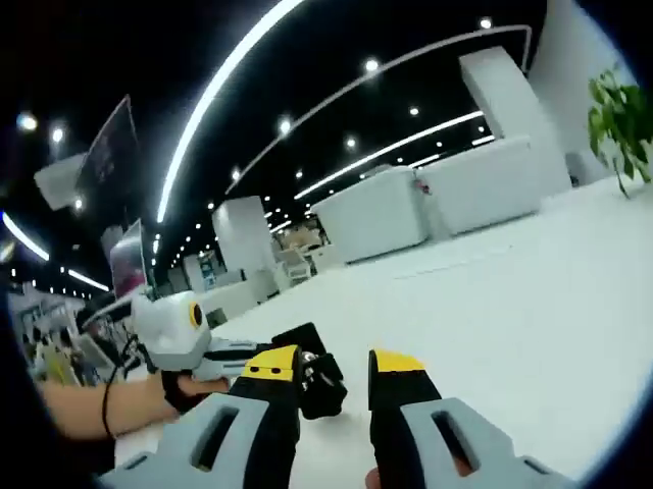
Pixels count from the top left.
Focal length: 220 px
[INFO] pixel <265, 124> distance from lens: 109.4 inches.
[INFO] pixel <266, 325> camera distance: 17.4 inches.
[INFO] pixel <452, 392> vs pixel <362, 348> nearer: Pixel <452, 392>.
